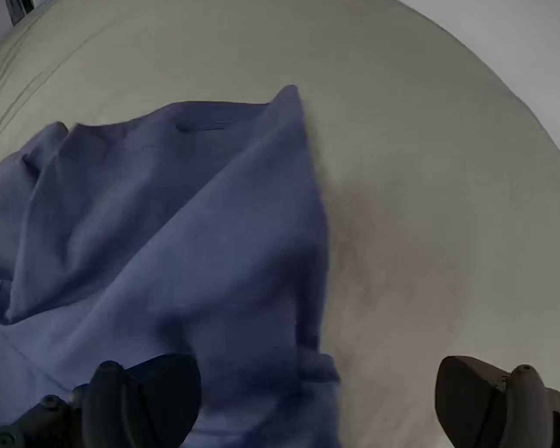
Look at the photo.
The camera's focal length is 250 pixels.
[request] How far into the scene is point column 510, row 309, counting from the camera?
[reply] 4.9 inches
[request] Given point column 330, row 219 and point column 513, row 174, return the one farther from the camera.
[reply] Point column 513, row 174
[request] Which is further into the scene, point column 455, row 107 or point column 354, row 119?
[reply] Point column 455, row 107
